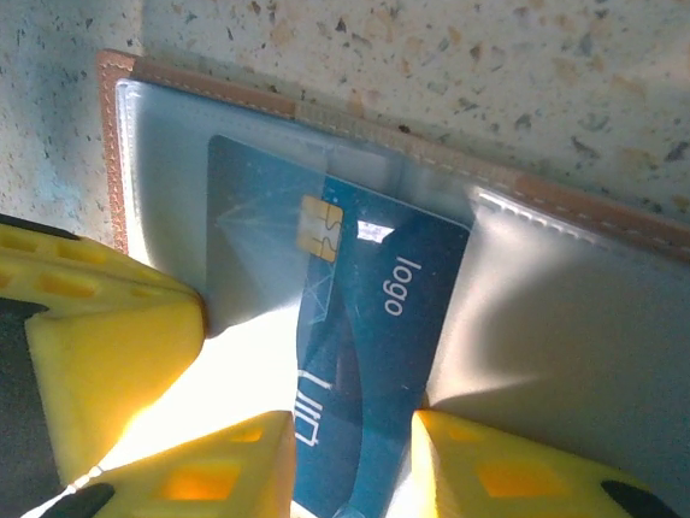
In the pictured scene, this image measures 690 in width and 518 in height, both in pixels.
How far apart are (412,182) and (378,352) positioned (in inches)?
1.27

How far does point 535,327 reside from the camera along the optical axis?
0.072 m

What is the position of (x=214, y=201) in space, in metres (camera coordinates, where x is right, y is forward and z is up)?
(-0.028, 0.102, 0.012)

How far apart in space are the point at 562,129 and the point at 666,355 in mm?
34

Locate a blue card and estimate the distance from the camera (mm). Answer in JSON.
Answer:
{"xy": [369, 315], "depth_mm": 86}

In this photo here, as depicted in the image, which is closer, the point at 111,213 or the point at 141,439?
the point at 111,213

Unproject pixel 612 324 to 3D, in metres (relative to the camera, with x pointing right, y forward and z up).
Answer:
(0.038, 0.066, -0.009)

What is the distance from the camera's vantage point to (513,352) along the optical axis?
75mm

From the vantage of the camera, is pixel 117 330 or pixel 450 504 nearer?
pixel 450 504

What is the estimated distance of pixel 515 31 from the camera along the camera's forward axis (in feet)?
0.210

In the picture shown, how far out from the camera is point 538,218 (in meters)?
0.067

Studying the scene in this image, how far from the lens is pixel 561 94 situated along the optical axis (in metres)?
0.063

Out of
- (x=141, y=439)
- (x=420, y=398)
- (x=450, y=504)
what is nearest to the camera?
(x=450, y=504)

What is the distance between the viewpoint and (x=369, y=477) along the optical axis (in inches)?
3.95

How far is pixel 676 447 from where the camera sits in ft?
0.218

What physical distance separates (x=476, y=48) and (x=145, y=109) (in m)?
0.076

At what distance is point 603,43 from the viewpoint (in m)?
0.059

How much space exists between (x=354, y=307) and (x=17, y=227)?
0.082 m
